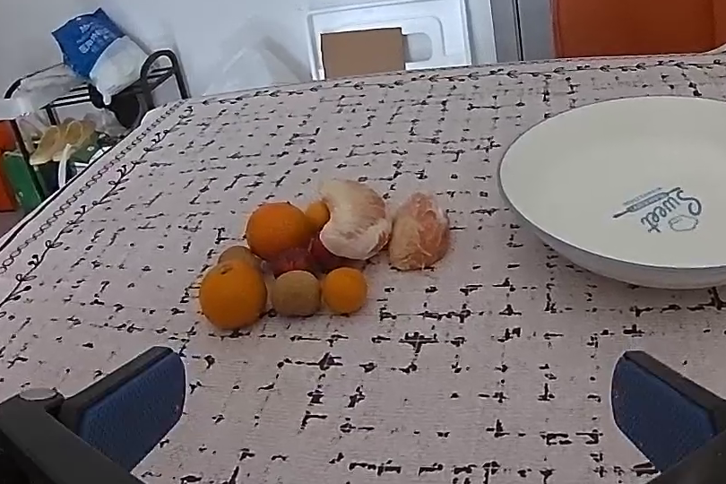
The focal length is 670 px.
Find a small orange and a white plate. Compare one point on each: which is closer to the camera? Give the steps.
Small orange: at (233, 288), depth ≈ 35.5 cm
White plate: at (652, 190), depth ≈ 40.8 cm
Comparison: 35.5 < 40.8
Answer: small orange
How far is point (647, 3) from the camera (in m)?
0.82
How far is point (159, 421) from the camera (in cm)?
11.6
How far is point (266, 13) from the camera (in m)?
1.96
